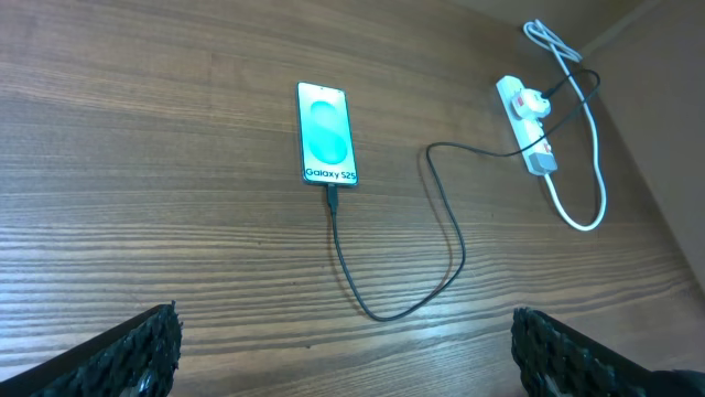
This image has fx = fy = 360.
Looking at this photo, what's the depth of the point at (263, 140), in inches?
16.2 inches.
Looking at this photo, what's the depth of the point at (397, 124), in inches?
20.6 inches.
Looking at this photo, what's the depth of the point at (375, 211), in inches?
17.4 inches.
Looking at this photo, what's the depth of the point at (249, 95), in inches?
16.8 inches.
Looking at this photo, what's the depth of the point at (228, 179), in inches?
14.7 inches.
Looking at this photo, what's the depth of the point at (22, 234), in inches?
10.9 inches.
